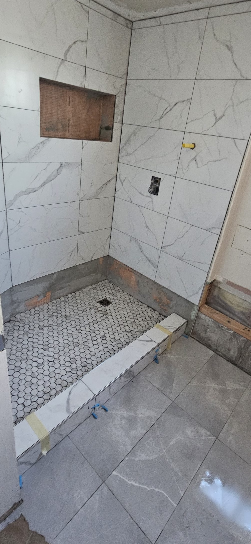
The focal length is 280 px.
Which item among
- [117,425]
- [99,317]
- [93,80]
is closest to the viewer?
[117,425]

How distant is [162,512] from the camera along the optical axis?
150cm

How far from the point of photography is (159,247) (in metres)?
2.62

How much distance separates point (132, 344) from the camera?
7.46ft

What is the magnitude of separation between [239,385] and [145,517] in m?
1.14

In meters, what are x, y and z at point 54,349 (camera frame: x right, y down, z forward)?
(-0.56, 0.61, 2.26)

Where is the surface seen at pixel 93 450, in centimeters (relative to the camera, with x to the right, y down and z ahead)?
(-19, 104, 171)

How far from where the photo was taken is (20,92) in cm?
181

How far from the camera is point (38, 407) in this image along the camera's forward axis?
72.1 inches

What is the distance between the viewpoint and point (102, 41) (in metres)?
2.09

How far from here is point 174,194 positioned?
2.34 m

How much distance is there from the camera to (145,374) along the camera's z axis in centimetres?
223

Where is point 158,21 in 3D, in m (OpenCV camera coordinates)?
(0.25, -1.93, 2.04)

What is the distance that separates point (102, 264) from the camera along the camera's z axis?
3.17 meters

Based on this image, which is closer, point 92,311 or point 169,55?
point 169,55

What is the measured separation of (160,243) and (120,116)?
4.03 ft

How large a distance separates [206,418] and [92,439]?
30.3 inches

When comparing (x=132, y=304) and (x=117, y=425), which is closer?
(x=117, y=425)

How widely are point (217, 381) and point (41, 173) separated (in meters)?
2.13

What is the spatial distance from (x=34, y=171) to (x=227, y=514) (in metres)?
2.44

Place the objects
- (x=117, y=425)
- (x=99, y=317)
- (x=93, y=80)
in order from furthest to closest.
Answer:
(x=99, y=317), (x=93, y=80), (x=117, y=425)

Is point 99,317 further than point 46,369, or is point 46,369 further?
point 99,317

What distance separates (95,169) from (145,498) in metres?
2.39
